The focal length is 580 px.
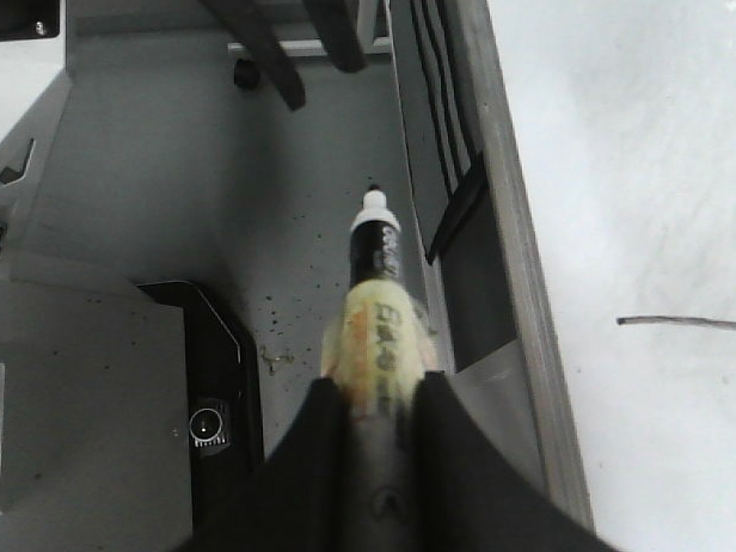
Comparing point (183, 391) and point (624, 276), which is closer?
point (624, 276)

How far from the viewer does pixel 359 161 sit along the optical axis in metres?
1.231

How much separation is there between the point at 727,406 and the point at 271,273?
97.6cm

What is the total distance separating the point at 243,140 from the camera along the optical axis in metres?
1.244

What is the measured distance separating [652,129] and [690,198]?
38mm

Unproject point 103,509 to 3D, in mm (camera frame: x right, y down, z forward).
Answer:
(-282, 249, 640)

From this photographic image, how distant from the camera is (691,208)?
9.93 inches

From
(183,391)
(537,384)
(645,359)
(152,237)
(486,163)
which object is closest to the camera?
(645,359)

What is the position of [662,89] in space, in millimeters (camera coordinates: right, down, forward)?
(135, -86, 267)

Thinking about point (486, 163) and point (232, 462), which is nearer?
point (486, 163)

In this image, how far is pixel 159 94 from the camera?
1.277 meters

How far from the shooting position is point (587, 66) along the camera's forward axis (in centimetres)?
29.6

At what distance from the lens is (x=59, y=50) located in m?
0.448

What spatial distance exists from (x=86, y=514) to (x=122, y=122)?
0.892m

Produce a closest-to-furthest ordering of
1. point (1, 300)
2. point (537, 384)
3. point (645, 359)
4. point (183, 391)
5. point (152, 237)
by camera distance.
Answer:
point (645, 359)
point (537, 384)
point (1, 300)
point (183, 391)
point (152, 237)

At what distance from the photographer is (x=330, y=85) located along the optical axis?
128.7 cm

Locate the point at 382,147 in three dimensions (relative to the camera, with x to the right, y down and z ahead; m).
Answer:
(0.032, -0.274, 1.242)

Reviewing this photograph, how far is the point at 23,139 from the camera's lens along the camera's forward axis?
46.4 cm

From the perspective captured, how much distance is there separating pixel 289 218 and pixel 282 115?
24.3 centimetres

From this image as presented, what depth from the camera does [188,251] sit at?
116.4 cm

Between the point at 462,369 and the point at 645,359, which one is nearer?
the point at 645,359

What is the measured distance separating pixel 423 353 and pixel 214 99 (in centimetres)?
126.4

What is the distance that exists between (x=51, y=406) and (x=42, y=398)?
14mm
